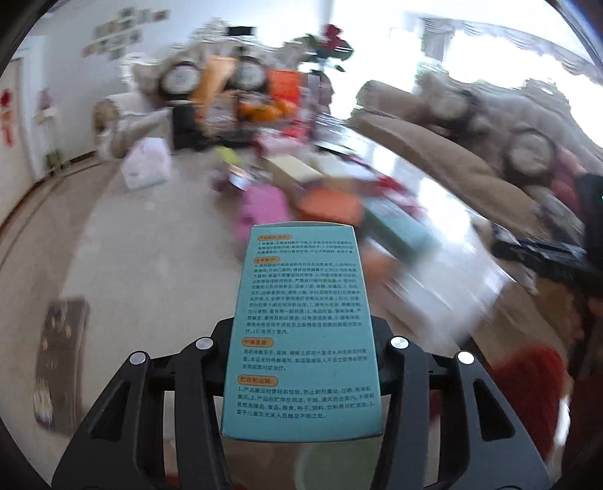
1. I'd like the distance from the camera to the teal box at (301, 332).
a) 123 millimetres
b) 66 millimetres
b
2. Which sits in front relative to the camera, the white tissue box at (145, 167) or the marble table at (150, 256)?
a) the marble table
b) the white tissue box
a
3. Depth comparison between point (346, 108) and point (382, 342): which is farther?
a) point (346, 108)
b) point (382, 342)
a
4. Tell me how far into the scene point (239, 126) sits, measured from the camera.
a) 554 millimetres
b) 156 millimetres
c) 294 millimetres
a
